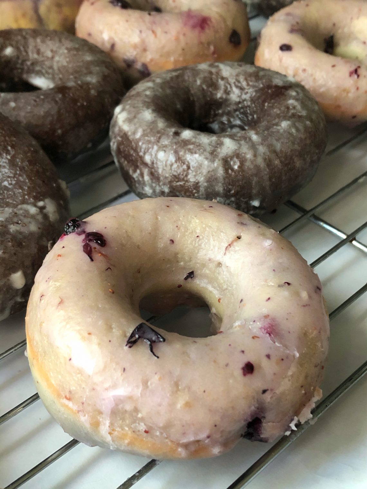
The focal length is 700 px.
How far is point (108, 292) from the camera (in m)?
0.199
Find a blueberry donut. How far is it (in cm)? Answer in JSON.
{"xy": [160, 364], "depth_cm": 18.4}
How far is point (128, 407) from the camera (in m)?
0.182
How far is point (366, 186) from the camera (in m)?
0.297
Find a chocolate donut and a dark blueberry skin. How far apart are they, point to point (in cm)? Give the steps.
Chocolate donut: at (219, 136), depth ≈ 25.2 cm
Dark blueberry skin: at (145, 336), depth ≈ 18.9 cm
Offset in the image plane ≈ 6.8 cm
Depth offset = 25.2 − 18.9 = 6.3 cm
Distance = √(offset in the image plane² + depth offset²) = √(6.8² + 6.3²) = 9.3 cm
